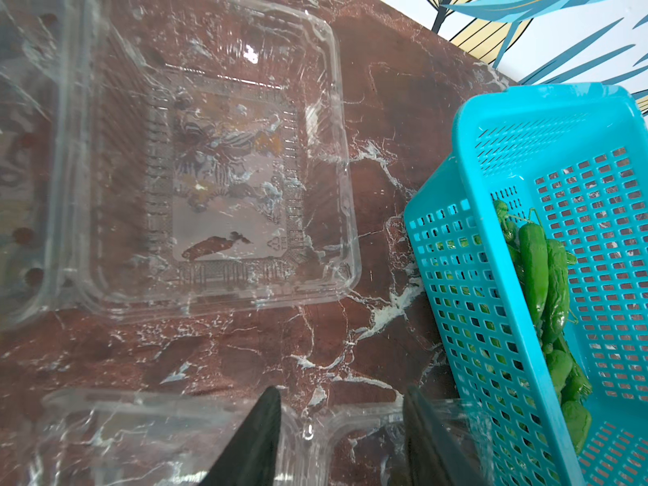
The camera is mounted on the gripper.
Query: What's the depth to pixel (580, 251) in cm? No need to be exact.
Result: 29 cm
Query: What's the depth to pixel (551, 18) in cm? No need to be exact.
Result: 31 cm
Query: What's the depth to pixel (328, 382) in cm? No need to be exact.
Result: 20 cm
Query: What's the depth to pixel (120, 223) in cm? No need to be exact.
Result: 17 cm
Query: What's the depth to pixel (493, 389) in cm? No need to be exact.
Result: 19 cm
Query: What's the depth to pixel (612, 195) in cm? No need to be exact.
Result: 26 cm
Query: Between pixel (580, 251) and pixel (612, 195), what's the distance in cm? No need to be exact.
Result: 6 cm
